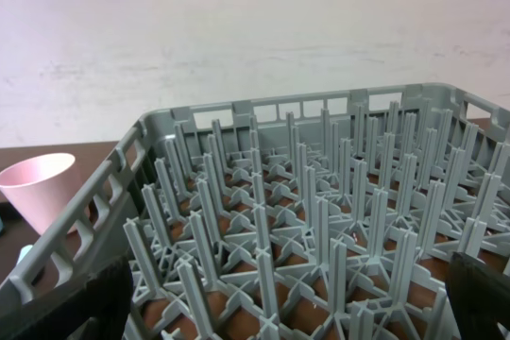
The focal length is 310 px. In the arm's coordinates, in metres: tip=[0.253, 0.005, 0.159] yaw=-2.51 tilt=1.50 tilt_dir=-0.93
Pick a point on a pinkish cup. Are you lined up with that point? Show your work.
Pinkish cup: pixel (39, 183)
Where the gripper would land if it went straight down: below the picture
Offset right in the picture ~ -0.279 m
Offset up in the picture ~ 0.210 m
Picture right, in the arm's axes = (cos(yaw), sin(yaw)) = (cos(-2.51), sin(-2.51)) = (-0.807, -0.590)
Picture up, in the arm's axes = (-sin(yaw), cos(yaw)) = (0.590, -0.807)
Move = offset right * picture right + offset up * picture up = -0.279 * (-0.807, -0.590) + 0.210 * (0.590, -0.807) = (0.349, -0.005) m
New position = tip + move = (0.253, 0.005) + (0.349, -0.005) = (0.602, 0.000) m
Distance to move = sqrt(0.349**2 + (-0.005)**2) = 0.349 m
Lined up (within 0.02 m)? 0.349 >= 0.02, so no
